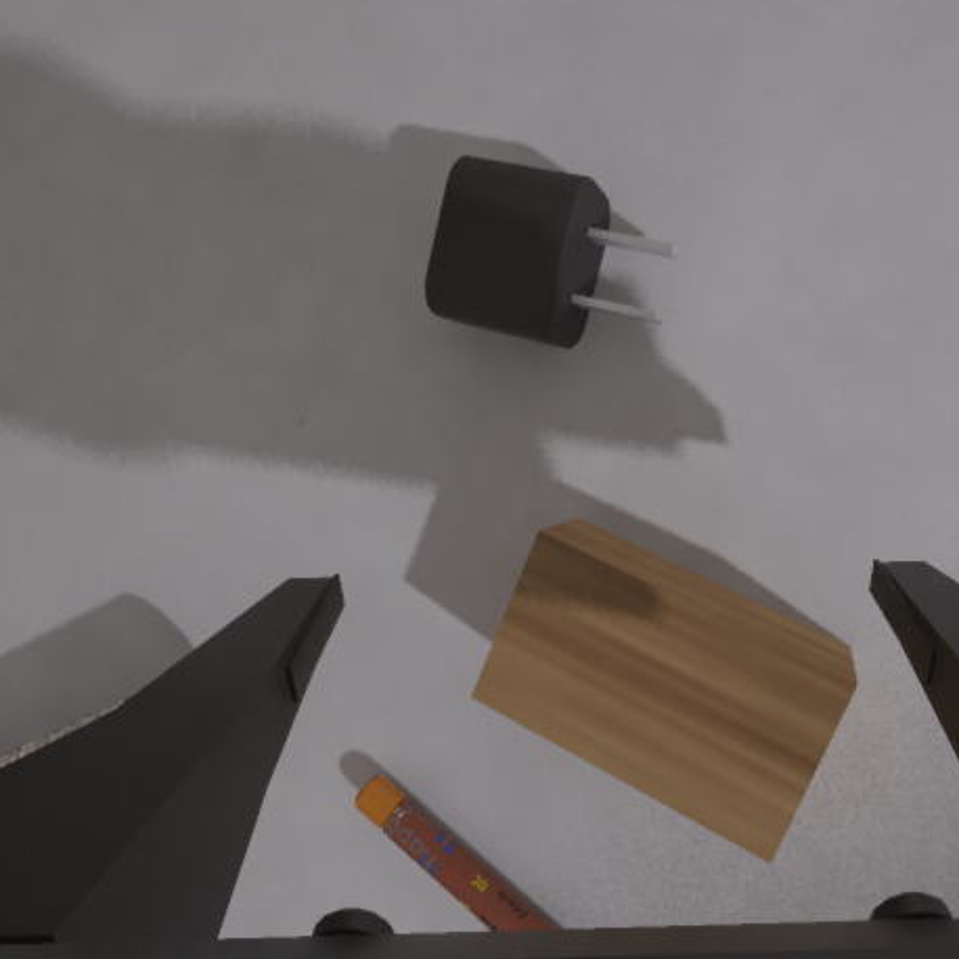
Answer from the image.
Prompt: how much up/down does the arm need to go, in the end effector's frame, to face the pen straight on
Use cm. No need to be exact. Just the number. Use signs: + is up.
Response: -8

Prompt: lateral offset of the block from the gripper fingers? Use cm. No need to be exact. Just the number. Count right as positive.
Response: 1

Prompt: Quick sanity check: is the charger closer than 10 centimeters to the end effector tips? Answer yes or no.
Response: Yes

